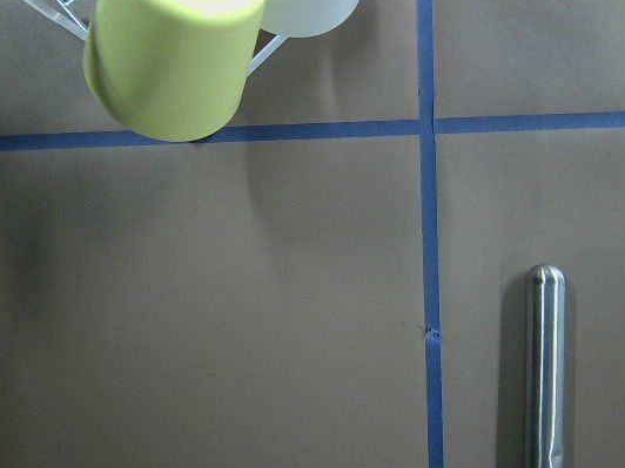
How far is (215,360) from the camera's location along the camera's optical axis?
0.356 m

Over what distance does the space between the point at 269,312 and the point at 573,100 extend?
0.236 metres

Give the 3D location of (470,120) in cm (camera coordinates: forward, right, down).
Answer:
(34.5, 10.0, -7.2)

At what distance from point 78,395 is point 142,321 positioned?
66 millimetres

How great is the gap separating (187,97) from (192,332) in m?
0.175

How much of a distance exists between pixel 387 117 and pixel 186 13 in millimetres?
178

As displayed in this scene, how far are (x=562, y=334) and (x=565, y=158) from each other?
11.1 cm

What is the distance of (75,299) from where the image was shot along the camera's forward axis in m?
0.359

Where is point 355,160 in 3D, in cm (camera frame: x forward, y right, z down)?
(34.9, 2.7, -4.7)

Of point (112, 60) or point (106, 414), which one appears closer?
point (112, 60)

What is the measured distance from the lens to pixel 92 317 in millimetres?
359

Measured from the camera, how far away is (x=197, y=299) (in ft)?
1.167

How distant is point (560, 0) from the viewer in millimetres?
341

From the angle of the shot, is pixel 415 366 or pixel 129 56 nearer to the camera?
pixel 129 56

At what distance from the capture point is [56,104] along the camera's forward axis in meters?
0.356

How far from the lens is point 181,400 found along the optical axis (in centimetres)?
35.8

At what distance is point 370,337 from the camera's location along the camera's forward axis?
13.86 inches

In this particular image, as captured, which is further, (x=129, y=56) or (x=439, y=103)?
(x=439, y=103)

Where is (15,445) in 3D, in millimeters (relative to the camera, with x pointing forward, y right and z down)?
(363, -197, 140)

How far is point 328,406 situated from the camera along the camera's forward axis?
13.95 inches

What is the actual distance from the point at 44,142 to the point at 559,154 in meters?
0.329
